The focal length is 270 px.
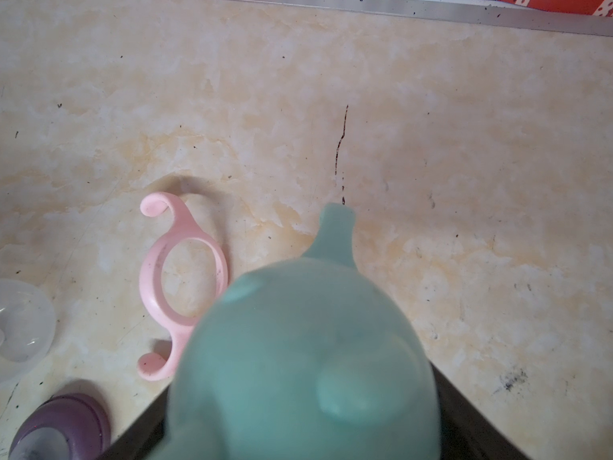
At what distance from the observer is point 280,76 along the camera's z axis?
0.904ft

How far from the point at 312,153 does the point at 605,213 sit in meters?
0.280

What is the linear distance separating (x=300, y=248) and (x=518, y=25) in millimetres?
330

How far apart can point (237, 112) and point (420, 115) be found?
184 millimetres

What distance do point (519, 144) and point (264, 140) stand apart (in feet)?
0.822

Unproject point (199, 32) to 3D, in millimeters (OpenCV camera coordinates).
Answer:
(-115, -198, 285)

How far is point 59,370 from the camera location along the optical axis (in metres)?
0.229

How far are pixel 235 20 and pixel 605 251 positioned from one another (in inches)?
16.60

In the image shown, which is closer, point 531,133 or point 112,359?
point 112,359

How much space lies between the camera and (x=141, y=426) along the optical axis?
0.067 m

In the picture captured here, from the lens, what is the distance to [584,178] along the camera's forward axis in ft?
0.849

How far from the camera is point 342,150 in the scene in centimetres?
26.3

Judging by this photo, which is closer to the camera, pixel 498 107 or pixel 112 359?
pixel 112 359

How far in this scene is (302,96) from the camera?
27.2 centimetres

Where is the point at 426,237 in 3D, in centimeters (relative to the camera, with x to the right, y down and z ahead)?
(11.1, 0.6, 25.0)

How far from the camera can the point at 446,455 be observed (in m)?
0.071

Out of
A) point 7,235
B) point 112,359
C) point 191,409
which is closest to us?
point 191,409

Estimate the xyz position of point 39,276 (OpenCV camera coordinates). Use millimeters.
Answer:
(-244, 40, 244)

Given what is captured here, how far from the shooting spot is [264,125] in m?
0.267

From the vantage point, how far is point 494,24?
0.961 feet

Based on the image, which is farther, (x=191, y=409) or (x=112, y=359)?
(x=112, y=359)

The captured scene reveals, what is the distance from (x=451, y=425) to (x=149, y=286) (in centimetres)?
17.8

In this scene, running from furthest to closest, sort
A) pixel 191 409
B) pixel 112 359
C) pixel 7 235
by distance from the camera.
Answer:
pixel 7 235, pixel 112 359, pixel 191 409
